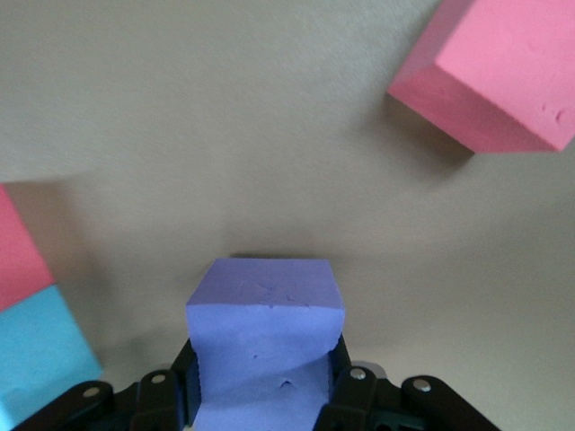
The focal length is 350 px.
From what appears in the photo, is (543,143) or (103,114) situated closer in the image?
(543,143)

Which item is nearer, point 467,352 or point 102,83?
point 102,83

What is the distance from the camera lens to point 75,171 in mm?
186

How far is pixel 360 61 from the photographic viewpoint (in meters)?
0.18

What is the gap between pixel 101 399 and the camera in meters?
0.10

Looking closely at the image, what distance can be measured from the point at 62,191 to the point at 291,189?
0.410 ft

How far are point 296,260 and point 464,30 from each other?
0.12 metres

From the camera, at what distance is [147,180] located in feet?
0.61

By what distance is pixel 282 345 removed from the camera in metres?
0.13

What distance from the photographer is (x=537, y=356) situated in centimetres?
20.8

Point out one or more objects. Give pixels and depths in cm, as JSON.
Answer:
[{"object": "purple cube", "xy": [264, 346], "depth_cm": 12.9}]

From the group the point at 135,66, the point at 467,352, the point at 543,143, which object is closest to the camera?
the point at 543,143

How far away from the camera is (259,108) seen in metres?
0.18

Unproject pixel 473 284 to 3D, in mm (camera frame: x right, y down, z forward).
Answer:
(106, 39, 199)

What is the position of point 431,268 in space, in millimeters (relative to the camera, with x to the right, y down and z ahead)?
(81, 29, 197)

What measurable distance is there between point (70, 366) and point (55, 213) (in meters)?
0.08

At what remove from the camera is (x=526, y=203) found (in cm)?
19.0

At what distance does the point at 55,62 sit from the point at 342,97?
0.15 metres
